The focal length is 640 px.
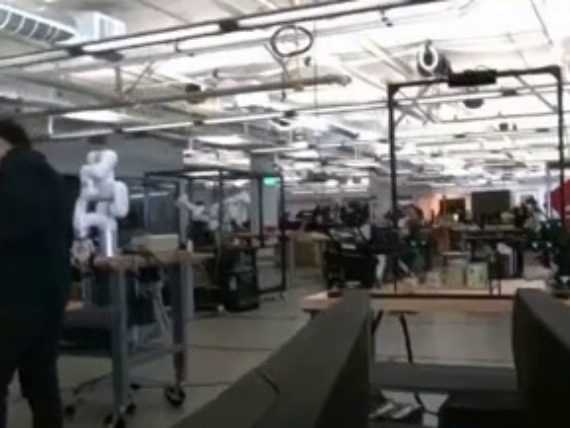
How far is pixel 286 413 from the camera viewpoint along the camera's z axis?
0.211ft

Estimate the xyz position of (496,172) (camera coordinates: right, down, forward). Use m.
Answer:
(1.586, -0.310, 4.604)

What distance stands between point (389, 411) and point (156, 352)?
4.791ft

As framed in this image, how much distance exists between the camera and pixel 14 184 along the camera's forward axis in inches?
104.53

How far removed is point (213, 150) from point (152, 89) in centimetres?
68.2

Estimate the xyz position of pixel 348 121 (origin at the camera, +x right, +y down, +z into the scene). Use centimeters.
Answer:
(53.4, -76.3, 522.0)

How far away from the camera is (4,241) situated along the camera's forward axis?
2.62 metres

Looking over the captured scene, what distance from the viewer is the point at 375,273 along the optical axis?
2.87m

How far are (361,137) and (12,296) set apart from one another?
320.2 cm

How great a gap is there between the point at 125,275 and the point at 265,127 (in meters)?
2.13

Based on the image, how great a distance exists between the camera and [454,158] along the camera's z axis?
15.366 ft

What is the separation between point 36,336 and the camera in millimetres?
2763

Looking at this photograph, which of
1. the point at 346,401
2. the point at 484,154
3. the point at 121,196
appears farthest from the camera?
the point at 484,154

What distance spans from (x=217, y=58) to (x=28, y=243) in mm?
2867

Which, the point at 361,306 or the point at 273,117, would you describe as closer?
the point at 361,306

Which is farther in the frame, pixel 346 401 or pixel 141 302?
pixel 141 302

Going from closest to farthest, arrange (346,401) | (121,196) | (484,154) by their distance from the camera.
(346,401), (121,196), (484,154)

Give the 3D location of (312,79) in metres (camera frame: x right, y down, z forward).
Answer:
(0.234, -1.059, 5.034)

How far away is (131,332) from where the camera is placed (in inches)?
146.16

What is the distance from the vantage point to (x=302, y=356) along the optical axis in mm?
78

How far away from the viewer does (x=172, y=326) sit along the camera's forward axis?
3866 millimetres

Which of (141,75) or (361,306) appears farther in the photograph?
(141,75)

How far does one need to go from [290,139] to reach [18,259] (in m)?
2.97
